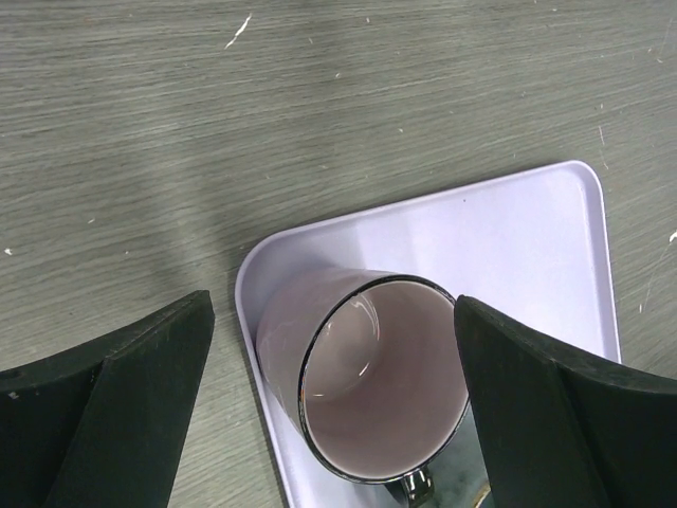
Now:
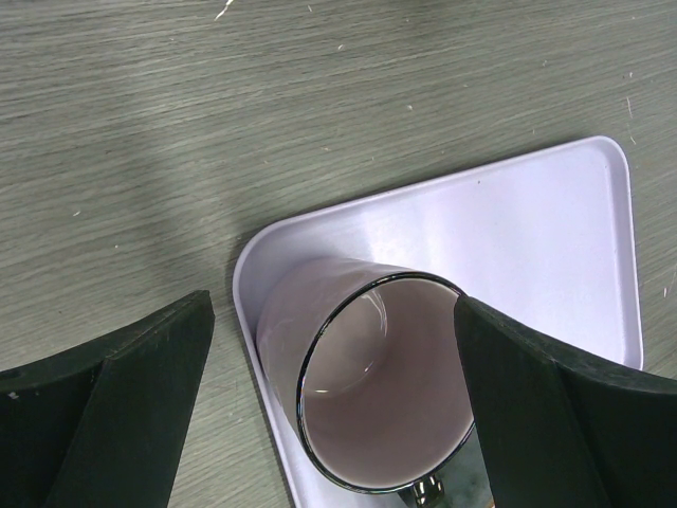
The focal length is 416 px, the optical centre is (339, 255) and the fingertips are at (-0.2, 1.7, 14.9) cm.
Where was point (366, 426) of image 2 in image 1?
[360, 426]
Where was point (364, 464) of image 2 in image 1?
[360, 457]
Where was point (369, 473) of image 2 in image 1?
[365, 465]
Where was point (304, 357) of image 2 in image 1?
[303, 355]
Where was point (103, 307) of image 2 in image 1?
[112, 310]
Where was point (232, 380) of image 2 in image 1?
[231, 383]
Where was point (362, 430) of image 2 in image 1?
[357, 430]
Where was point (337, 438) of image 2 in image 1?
[335, 435]
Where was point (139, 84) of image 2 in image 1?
[154, 103]
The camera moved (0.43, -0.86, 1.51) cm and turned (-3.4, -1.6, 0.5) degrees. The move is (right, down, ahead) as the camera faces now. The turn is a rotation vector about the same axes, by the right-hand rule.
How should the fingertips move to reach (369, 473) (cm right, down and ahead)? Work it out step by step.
Same point in image 1: (365, 465)
Lens distortion: small
Corrected for the turn = (365, 465) rotated by (3.4, 1.6, -0.5) degrees = (377, 435)
Parallax in y = 435 - 473 = -38 px
Pixels from centre = 435 - 255 = 180 px
Depth = (focal length * move down - pixels from centre * move ahead) / parallax = (416 * (-0.86) - 180 * 1.51) / (-38) = (-357.76 - 271.8) / (-38) = -629.56 / (-38) = 16.6 cm
Right of the camera = (x - centre x) * depth / focal length = (369 - 339) * 16.6 / 416 = 1.2 cm
Down from the camera = (y - centre y) * depth / focal length = (473 - 255) * 16.6 / 416 = 8.7 cm
From the fingertips = (right, down, depth) - fingertips = (1.2, 8.7, 16.6) - (-0.2, 1.7, 14.9) = (1.4, 7.0, 1.7) cm
Between the fingers? no
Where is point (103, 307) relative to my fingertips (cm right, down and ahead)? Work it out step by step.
Same point in image 1: (112, 310)
Lens distortion: small
Corrected for the turn = (112, 310) rotated by (3.4, 1.6, -0.5) degrees = (129, 286)
Parallax in x = 129 - 103 = 26 px
Pixels from centre = 129 - 339 = -210 px
Depth = (focal length * move right - pixels from centre * move ahead) / parallax = (416 * 0.43 - (-210) * 1.51) / 26 = (178.88 - (-317.1)) / 26 = 495.98 / 26 = 19.1 cm
Right of the camera ~ -11.0 cm
Down from the camera ~ 2.4 cm
From the fingertips = (right, down, depth) - fingertips = (-11.0, 2.4, 19.1) - (-0.2, 1.7, 14.9) = (-10.8, 0.7, 4.2) cm
Between the fingers? no
